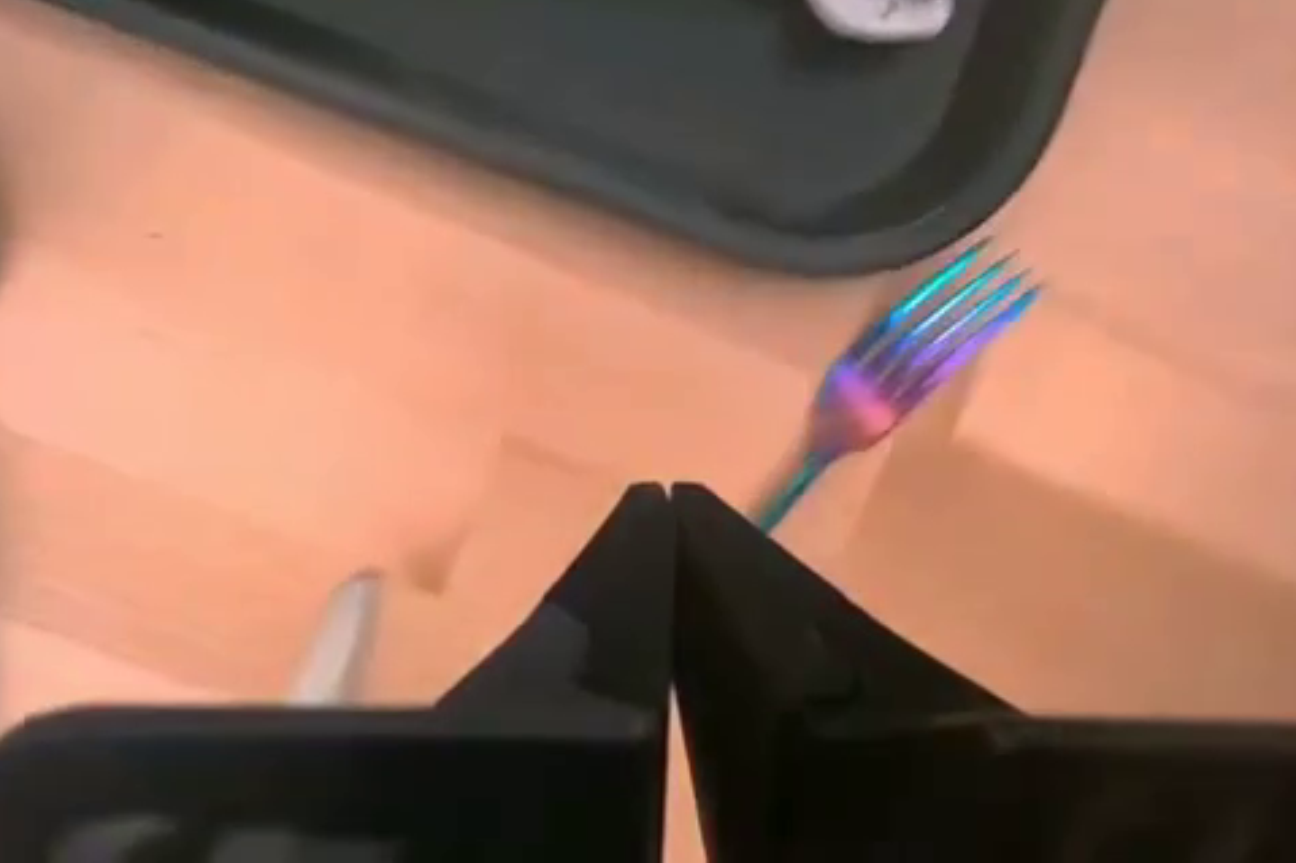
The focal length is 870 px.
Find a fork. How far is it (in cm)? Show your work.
Position in the image: (951, 317)
Edge pixels: (848, 349), (906, 414)
Size in pixels = sqrt((906 - 848)^2 + (414 - 349)^2) = 87 px
Real size ≈ 2.4 cm
Depth = focal length * real size / size in pixels = 870 * 2.4 / 87 = 24.0 cm
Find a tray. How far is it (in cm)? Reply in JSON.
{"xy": [626, 74], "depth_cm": 22.6}
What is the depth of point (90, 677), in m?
0.229
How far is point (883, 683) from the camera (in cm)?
6.4
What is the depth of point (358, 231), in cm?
22.6
